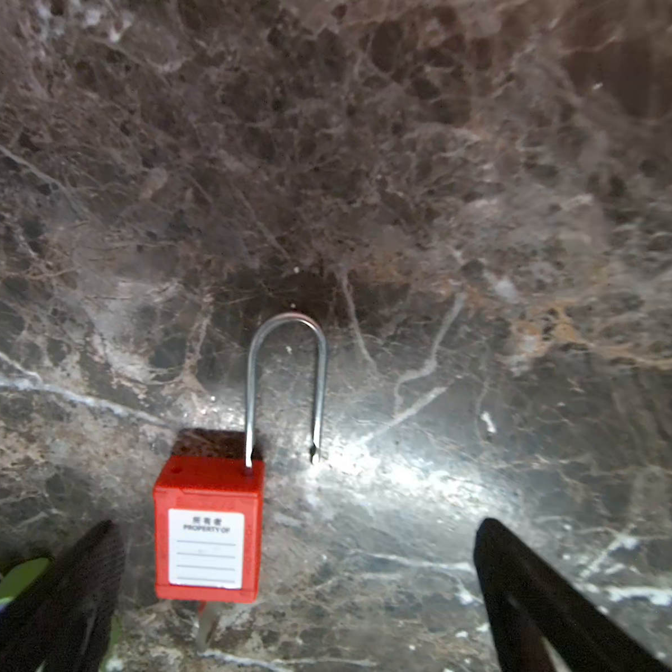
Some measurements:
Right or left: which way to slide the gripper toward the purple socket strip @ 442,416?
purple socket strip not found
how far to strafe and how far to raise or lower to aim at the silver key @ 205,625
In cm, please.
3.9cm to the left, then 10.3cm down
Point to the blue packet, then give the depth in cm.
not in view
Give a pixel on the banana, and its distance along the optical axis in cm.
not visible
